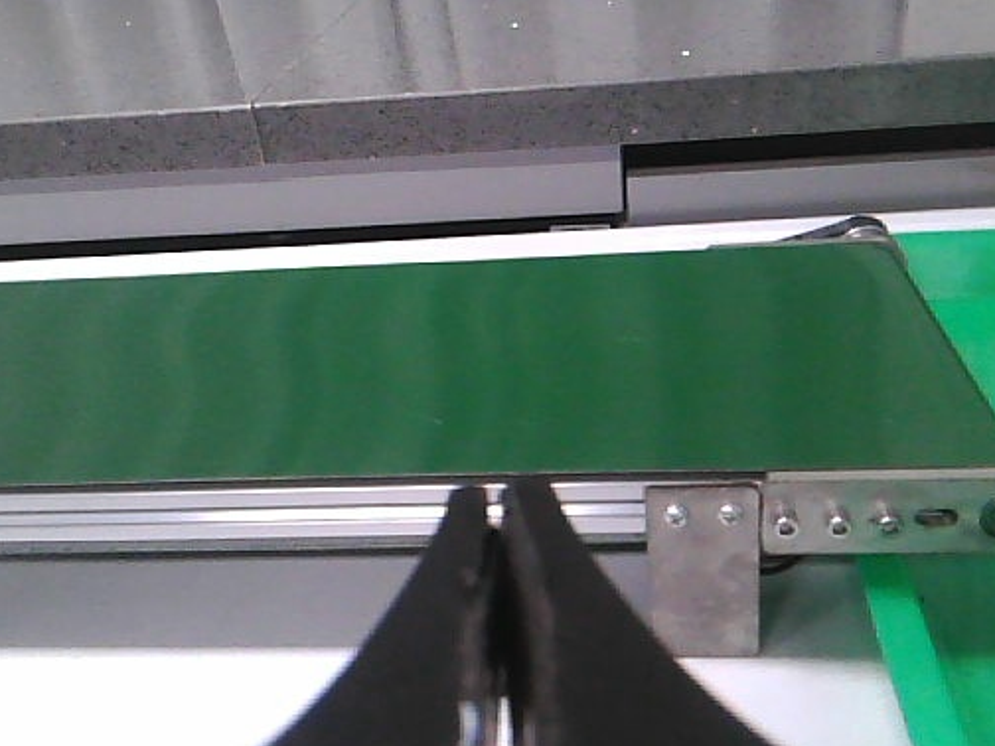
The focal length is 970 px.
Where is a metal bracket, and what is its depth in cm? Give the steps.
Location: (701, 525)
Endpoints: (650, 569), (759, 569)
Size in pixels = 759 - 650 = 109 px
Actual size ≈ 3.3 cm
Depth = focal length × actual size / size in pixels = 970 × 3.3 / 109 = 29.4 cm
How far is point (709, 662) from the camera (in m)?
0.32
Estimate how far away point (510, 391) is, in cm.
33.9
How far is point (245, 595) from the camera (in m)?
0.36
